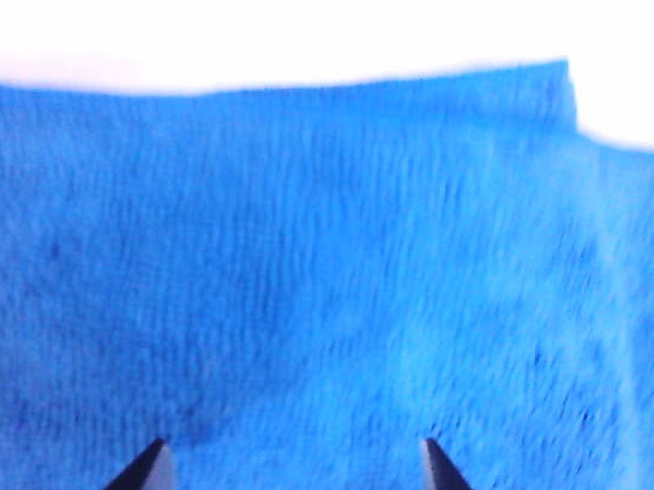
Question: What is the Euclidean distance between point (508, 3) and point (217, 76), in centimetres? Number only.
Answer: 7.6

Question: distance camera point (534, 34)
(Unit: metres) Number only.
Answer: 0.140

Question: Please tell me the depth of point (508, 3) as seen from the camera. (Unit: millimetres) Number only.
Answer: 137

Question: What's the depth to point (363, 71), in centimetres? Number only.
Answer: 13.3

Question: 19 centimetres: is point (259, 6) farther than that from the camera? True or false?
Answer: False

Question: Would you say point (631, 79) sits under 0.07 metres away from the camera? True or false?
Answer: False

